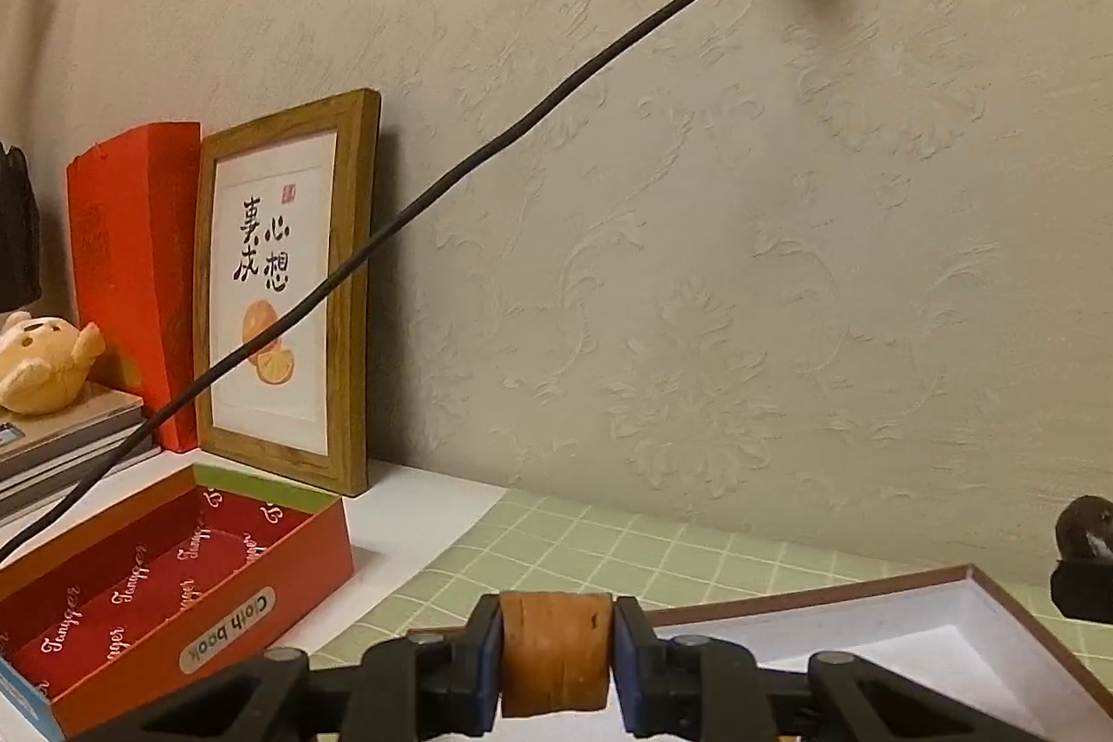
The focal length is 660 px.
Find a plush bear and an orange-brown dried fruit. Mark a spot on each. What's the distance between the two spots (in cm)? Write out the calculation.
Plush bear: pixel (33, 363), depth ≈ 55.2 cm
Orange-brown dried fruit: pixel (556, 652), depth ≈ 13.0 cm
Gap in the image plane ≈ 59.9 cm
Depth gap = 55.2 − 13.0 = 42.2 cm
Distance = √(gap in the image plane² + depth gap²) = √(59.9² + 42.2²) = 73.3 cm
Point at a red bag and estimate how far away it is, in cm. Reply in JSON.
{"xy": [135, 270], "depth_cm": 59.4}
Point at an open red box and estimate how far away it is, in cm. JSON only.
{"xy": [161, 590], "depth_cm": 41.0}
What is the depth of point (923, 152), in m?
0.350
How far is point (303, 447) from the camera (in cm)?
57.0
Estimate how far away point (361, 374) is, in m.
0.535
